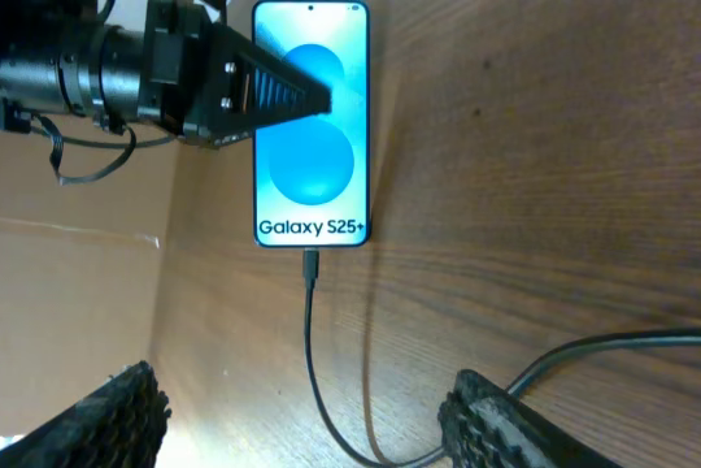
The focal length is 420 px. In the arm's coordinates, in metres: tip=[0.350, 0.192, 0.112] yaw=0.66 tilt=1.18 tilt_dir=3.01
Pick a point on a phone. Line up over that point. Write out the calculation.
Phone: at (313, 148)
Where the gripper would land: (595, 377)
Gap right in the picture ≈ -0.123 m
Gap up in the picture ≈ 0.135 m
Picture right, in the arm's axes = (cos(yaw), sin(yaw)) = (cos(0.66), sin(0.66)) = (0.790, 0.613)
Picture up, in the arm's axes = (-sin(yaw), cos(yaw)) = (-0.613, 0.790)
Move = gap right × picture right + gap up × picture up = -0.123 × (0.790, 0.613) + 0.135 × (-0.613, 0.790) = (-0.180, 0.031) m
New position = tip + move = (0.350, 0.192) + (-0.180, 0.031) = (0.170, 0.223) m
Length of the move = √((-0.180)² + 0.031²) = 0.183 m
Lined up before moving (within 0.02 m)? 0.183 ≥ 0.02, so no
